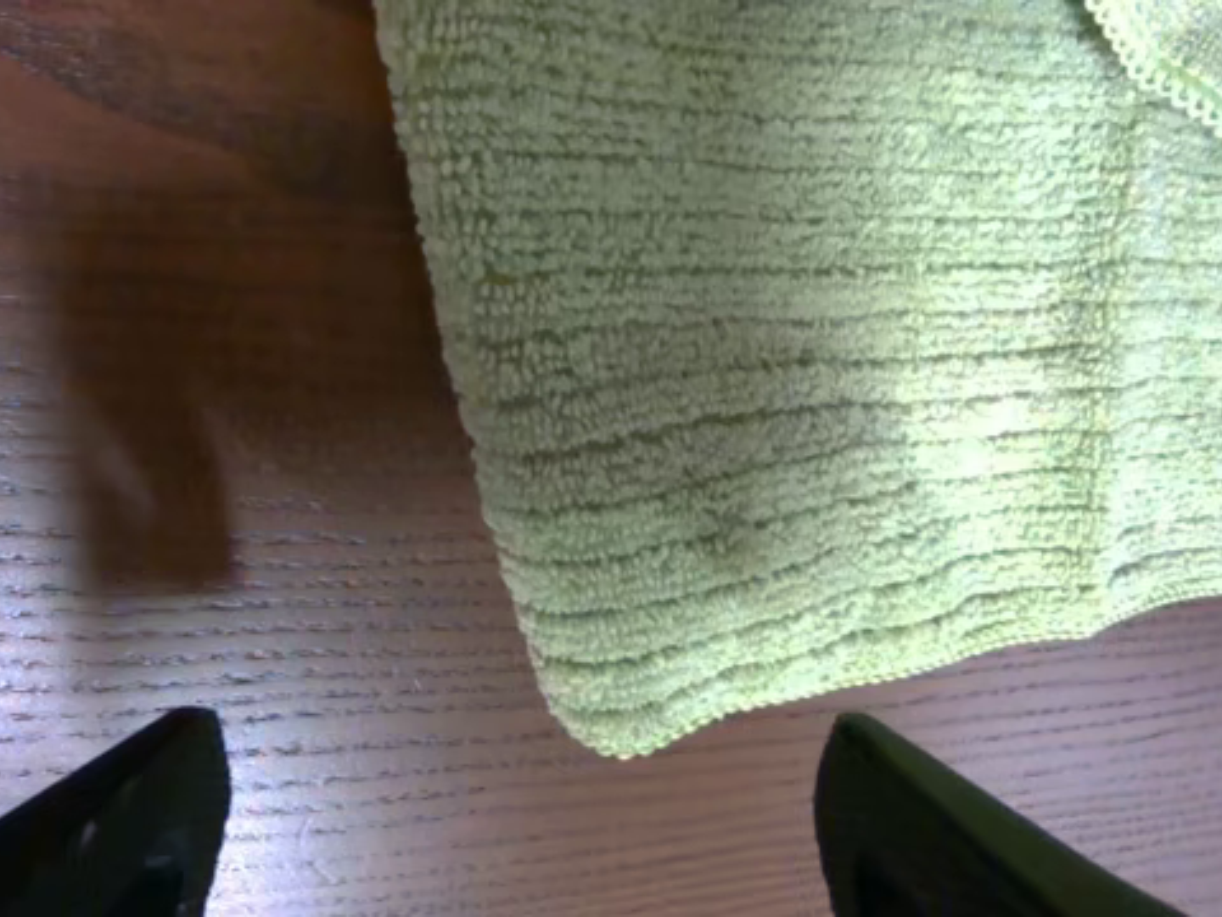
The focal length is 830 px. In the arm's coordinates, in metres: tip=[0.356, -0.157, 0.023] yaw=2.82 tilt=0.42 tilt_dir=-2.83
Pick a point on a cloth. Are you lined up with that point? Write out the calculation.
Cloth: pixel (879, 301)
Spot straight below the gripper: (435, 638)
Offset right in the image ≈ 0.074 m
Offset up in the image ≈ 0.051 m
Image right, in the arm's axes = (cos(yaw), sin(yaw)) = (cos(2.82), sin(2.82)) = (-0.949, 0.316)
Image up, in the arm's axes = (-sin(yaw), cos(yaw)) = (-0.316, -0.949)
Move = offset right × image right + offset up × image up = 0.074 × (-0.949, 0.316) + 0.051 × (-0.316, -0.949) = (-0.086, -0.025) m
Target = tip + move = (0.356, -0.157) + (-0.086, -0.025) = (0.270, -0.182) m
Length of the move = √((-0.086)² + (-0.025)²) = 0.090 m
Lined up (within 0.02 m)? 0.090 ≥ 0.02, so no
